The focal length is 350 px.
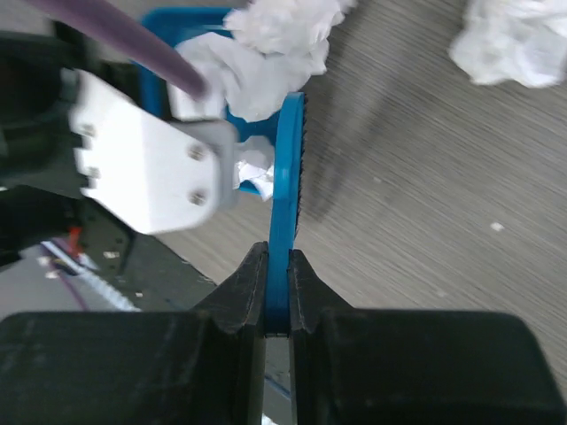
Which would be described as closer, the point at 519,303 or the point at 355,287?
the point at 519,303

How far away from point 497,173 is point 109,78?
0.718 ft

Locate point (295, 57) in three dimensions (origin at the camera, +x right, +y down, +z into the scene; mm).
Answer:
(7, -97, 217)

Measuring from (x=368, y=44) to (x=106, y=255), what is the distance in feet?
1.071

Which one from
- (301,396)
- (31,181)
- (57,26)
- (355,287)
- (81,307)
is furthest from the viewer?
(81,307)

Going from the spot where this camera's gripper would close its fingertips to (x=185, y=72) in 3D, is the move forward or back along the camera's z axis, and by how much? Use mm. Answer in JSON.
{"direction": "back", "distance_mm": 55}

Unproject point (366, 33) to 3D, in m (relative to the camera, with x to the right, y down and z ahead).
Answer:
(0.050, -0.110, 0.211)

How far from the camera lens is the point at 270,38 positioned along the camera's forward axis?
8.24 inches

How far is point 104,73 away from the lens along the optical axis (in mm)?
157

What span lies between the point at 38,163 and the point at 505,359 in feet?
0.618

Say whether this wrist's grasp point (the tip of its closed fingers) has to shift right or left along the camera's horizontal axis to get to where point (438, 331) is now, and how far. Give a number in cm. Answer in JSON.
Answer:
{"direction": "right", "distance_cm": 1.8}

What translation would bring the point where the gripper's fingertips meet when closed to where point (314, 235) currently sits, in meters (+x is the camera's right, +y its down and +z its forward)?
(0.026, 0.001, 0.124)

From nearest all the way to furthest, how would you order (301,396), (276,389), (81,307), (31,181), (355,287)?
(301,396), (31,181), (355,287), (276,389), (81,307)

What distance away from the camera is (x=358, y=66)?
8.65 inches

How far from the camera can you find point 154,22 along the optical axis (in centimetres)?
23.2

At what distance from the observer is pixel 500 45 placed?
17.9 centimetres

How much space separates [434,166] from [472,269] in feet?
0.251

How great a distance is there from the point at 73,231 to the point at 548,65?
1.386 feet

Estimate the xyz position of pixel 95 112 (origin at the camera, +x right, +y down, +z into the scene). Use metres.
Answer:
(-0.081, -0.043, 0.146)

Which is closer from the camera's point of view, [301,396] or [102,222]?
[301,396]

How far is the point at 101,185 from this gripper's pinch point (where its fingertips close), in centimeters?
8.9

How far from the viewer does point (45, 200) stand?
342mm

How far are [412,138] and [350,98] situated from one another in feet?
0.157

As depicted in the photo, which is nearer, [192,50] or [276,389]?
[192,50]

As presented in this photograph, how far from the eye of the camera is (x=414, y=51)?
20.5 centimetres

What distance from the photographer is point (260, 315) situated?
80 millimetres

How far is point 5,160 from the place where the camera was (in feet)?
0.474
